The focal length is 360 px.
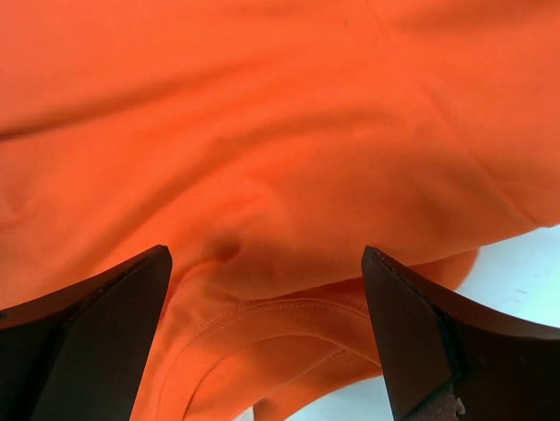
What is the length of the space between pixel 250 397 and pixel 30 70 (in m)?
0.223

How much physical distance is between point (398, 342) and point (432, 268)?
0.074 metres

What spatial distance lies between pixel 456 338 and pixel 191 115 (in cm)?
15.9

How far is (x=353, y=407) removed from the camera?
7.81 inches

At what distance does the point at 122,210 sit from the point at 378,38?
158 millimetres

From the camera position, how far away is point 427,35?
15.2cm

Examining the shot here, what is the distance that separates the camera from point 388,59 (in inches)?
6.21

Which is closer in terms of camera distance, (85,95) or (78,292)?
(78,292)

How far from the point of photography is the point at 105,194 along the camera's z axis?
204 millimetres

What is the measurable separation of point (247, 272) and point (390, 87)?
113mm

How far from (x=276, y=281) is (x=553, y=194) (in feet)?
0.428

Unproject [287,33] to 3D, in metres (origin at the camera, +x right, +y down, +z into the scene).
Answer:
(0.004, -0.082, 0.165)

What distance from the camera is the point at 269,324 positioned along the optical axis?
19.6 cm

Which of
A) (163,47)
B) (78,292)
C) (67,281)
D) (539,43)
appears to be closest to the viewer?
(78,292)

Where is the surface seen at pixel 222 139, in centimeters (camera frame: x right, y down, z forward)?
(-2.9, -3.6, 18.1)

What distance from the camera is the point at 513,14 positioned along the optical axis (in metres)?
0.143

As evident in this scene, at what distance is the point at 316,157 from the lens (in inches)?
6.85

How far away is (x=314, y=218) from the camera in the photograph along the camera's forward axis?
17.6 cm

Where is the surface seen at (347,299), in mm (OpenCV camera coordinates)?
(35, 46, 184)

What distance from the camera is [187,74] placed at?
179 millimetres

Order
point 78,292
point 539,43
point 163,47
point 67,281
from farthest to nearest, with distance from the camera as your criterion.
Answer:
point 67,281
point 163,47
point 539,43
point 78,292

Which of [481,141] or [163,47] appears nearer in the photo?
[481,141]

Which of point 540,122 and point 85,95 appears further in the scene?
point 85,95
